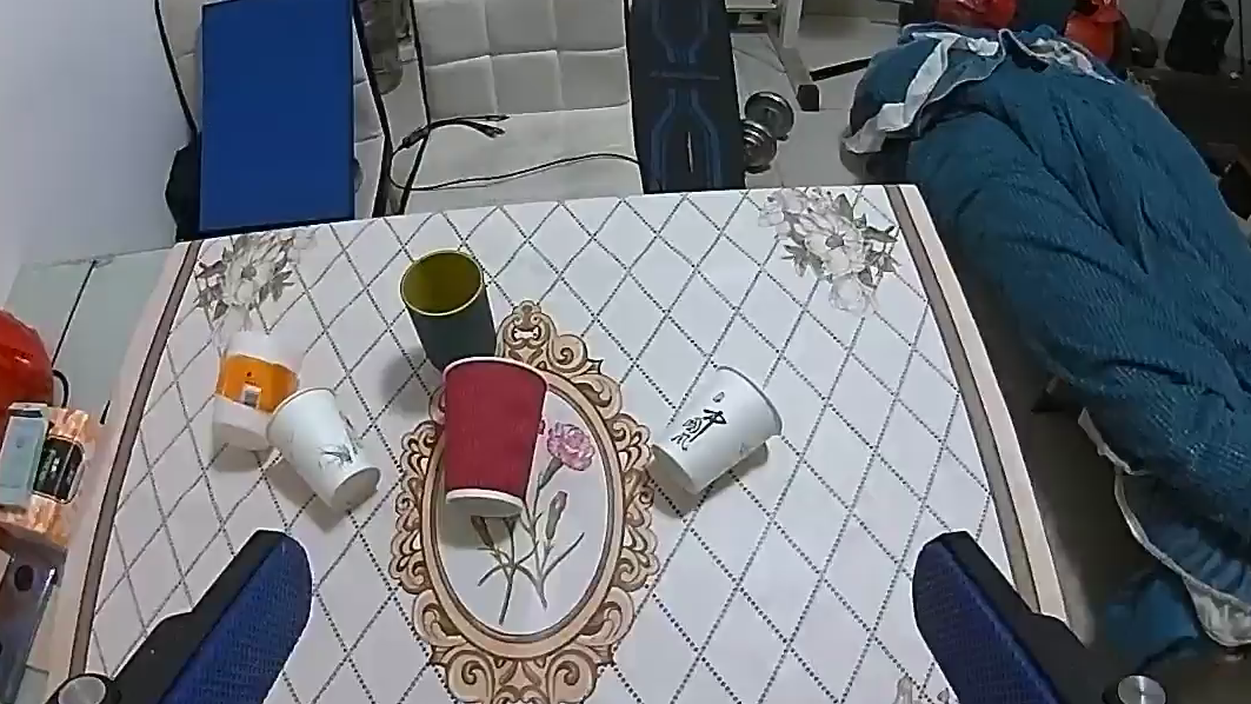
Pushing the orange-and-white cup near (x=253, y=371) in a straight line until it touches the dark green cup near (x=443, y=286): which way does the orange-and-white cup near (x=253, y=371) travel in the camera's view, left or right?

Right

Suppose I rotate this shot 90° clockwise to make it portrait. Will the orange-and-white cup near (x=253, y=371) sit higher or lower in the frame than the dark green cup near (x=443, y=286)?

Higher

If you read the image row by row starting at the top edge, which of the dark green cup near (x=443, y=286) or the red cup near (x=496, y=398) comes up first?

The dark green cup

Tearing strips off a print of this image starting at its top, which of the dark green cup near (x=443, y=286) or the red cup near (x=496, y=398) is torn away first?

The dark green cup

